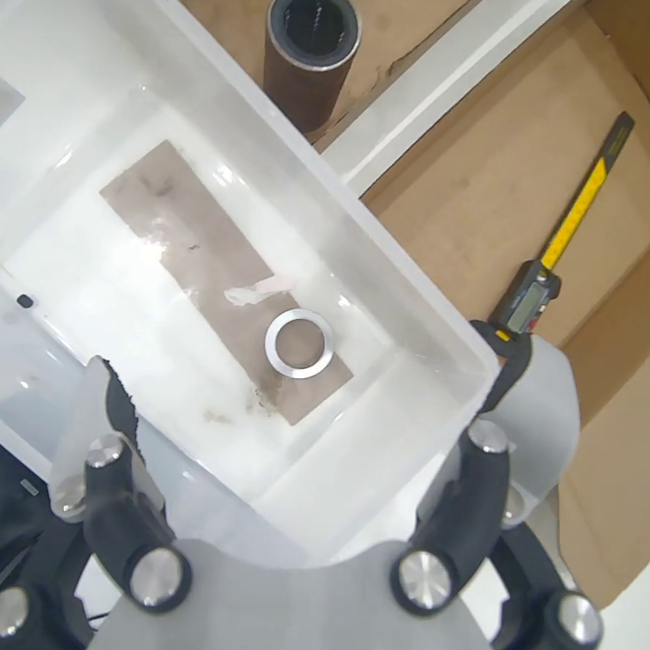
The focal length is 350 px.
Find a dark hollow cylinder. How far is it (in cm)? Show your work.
Location: (313, 26)
Opposite edges: (266, 39), (347, 71)
Apparent span = sqrt((347 - 266)^2 + (71 - 39)^2) = 87 px
True span ≈ 4.5 cm
Distance = focal length * true span / apparent span = 350 * 4.5 / 87 = 18.1 cm
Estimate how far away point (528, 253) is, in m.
0.280
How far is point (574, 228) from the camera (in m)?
0.276
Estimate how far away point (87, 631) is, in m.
0.069
